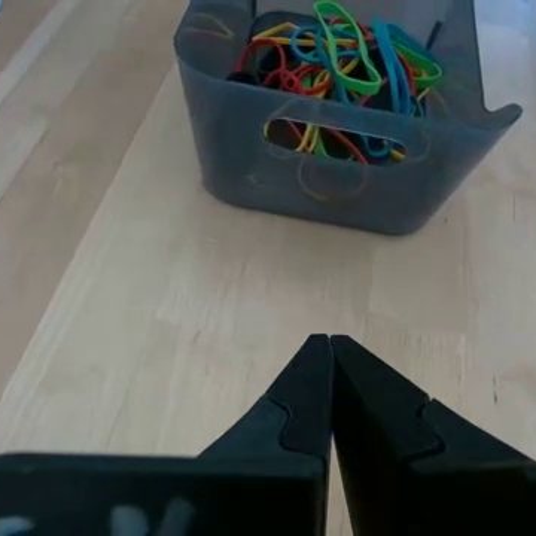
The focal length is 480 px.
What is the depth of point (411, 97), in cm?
27.5
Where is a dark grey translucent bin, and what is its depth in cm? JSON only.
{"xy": [262, 177], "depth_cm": 22.1}
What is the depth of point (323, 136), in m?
0.19
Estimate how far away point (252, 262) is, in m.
0.23
